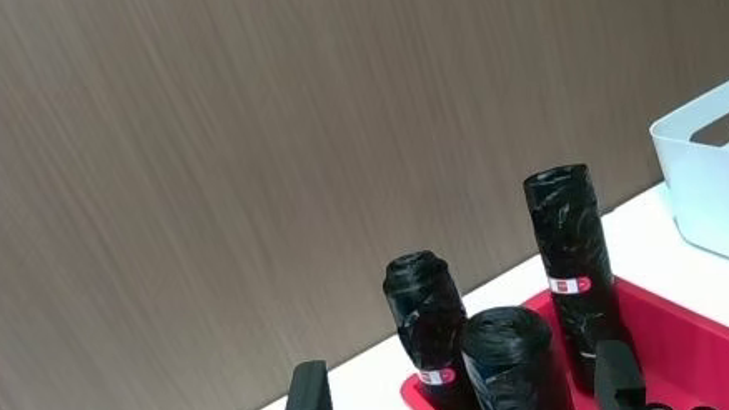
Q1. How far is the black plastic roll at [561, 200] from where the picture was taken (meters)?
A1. Approximately 0.432 metres.

